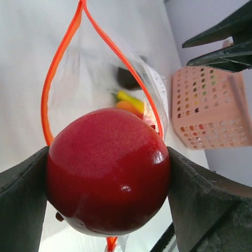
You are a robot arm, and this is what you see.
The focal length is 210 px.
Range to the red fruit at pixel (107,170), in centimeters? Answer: 9.6
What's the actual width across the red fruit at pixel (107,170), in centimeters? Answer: 6.7
